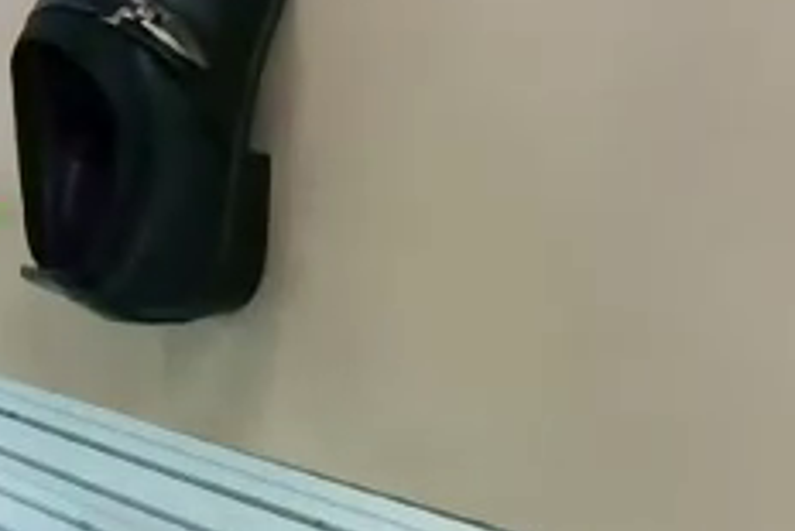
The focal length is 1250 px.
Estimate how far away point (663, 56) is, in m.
0.410
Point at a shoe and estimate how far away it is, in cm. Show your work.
Position in the image: (138, 53)
Opposite edges: (33, 15), (272, 38)
Apparent size = √((272 − 33)² + (38 − 15)²) = 240 px
Real size ≈ 10.2 cm
Depth = focal length × real size / apparent size = 1250 × 10.2 / 240 = 53.1 cm
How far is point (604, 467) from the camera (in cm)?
43.9
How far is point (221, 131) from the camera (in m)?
0.511
